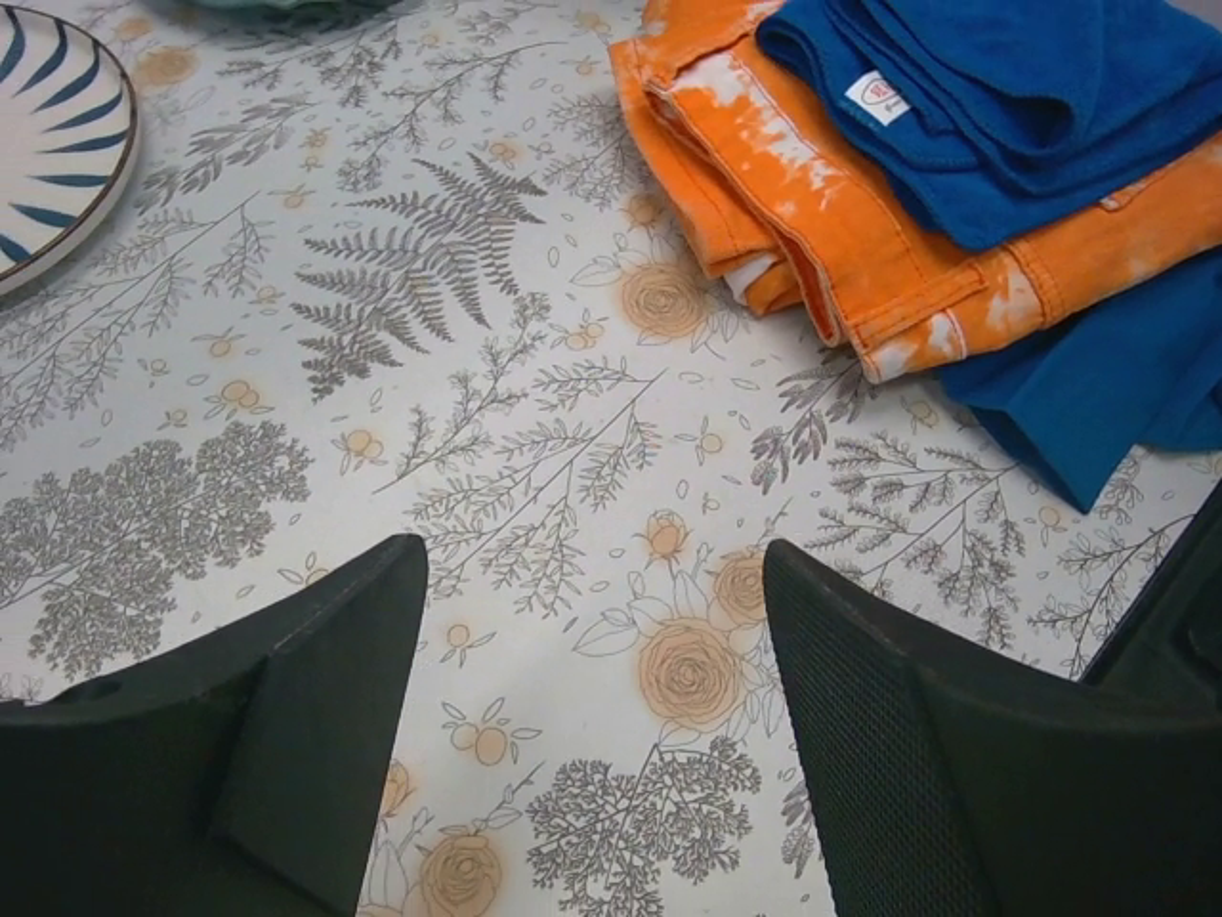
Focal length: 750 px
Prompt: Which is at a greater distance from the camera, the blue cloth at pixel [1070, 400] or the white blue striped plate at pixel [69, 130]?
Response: the white blue striped plate

